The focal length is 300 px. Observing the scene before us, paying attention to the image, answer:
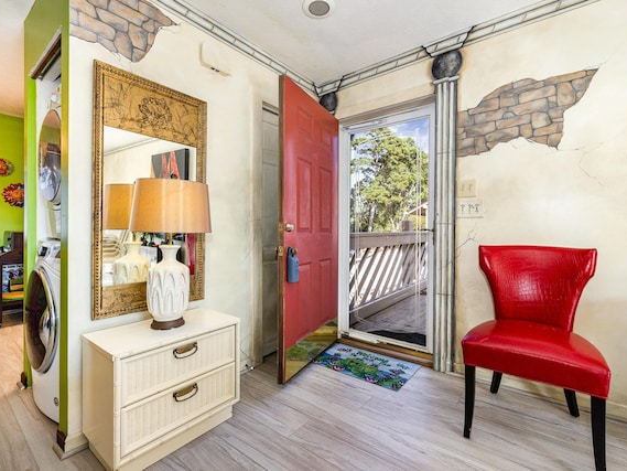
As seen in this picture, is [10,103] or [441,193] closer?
[441,193]

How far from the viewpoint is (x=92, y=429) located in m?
1.47

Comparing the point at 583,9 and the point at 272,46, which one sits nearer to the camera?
the point at 583,9

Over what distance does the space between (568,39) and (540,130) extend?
56 centimetres

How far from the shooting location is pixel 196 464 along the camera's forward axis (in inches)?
55.8

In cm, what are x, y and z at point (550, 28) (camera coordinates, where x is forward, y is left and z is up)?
(186, -153, 133)

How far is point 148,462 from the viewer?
1422 mm

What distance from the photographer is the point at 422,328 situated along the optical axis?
8.66 ft

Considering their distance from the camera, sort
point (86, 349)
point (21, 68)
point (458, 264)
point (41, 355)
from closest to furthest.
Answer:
1. point (86, 349)
2. point (41, 355)
3. point (458, 264)
4. point (21, 68)

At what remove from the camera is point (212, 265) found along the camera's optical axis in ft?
6.98

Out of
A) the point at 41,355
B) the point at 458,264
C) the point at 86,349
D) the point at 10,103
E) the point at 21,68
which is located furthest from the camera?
the point at 10,103

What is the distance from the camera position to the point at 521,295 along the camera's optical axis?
1792mm

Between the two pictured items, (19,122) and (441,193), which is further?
(19,122)

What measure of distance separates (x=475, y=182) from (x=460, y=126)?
446mm

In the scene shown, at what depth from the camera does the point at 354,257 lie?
3044 millimetres

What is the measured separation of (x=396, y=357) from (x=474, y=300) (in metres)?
0.83

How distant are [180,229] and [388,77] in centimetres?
217

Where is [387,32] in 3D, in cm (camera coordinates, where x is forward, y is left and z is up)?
(219, -55, 149)

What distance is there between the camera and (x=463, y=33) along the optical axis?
212 cm

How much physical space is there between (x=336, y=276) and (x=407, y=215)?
874 mm

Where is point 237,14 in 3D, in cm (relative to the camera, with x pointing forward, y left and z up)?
(206, 51, 149)

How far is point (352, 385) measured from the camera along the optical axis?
2.12 metres

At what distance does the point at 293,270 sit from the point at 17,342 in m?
2.97
